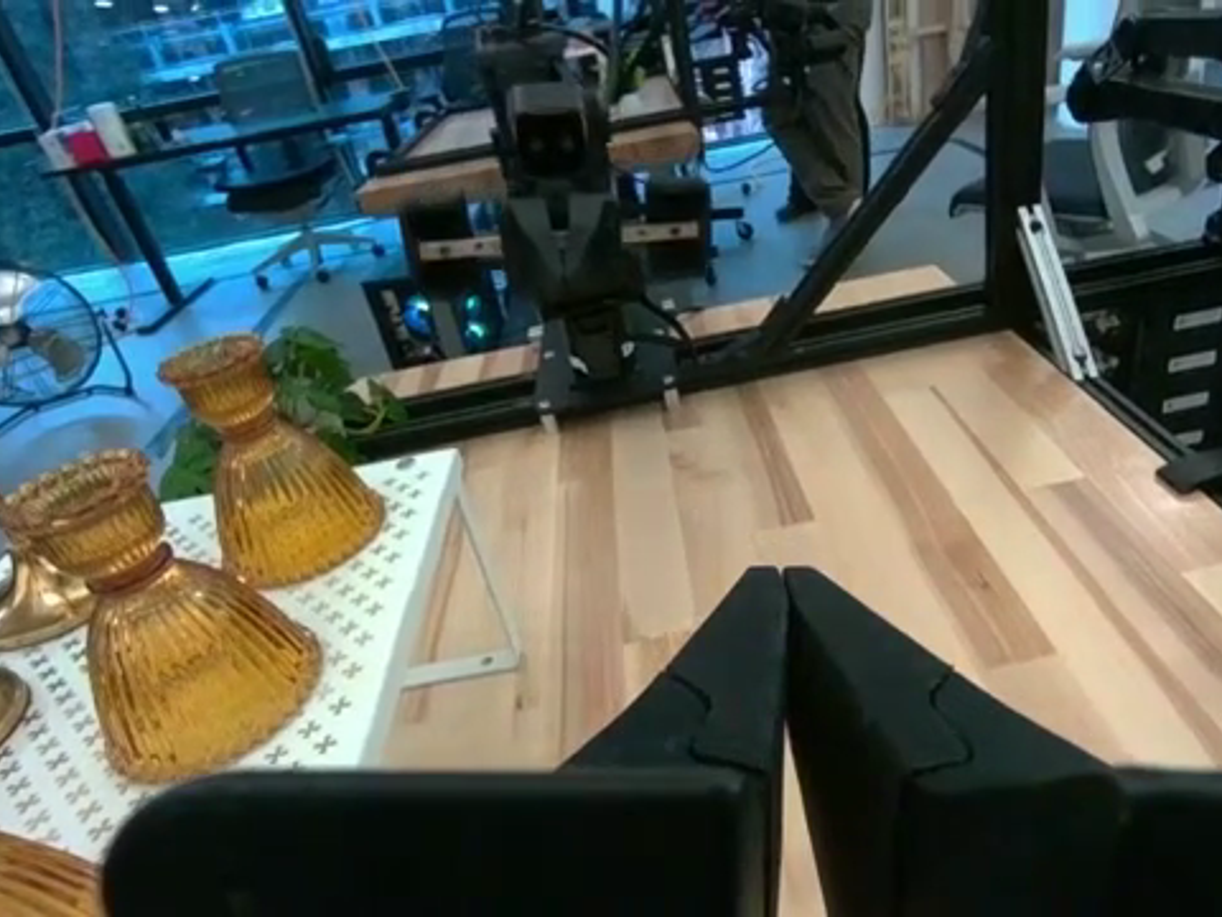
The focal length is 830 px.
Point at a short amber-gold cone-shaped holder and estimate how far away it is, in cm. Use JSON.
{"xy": [294, 505], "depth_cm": 35.9}
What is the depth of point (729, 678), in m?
0.073
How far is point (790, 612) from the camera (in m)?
0.091
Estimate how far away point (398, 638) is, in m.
0.319
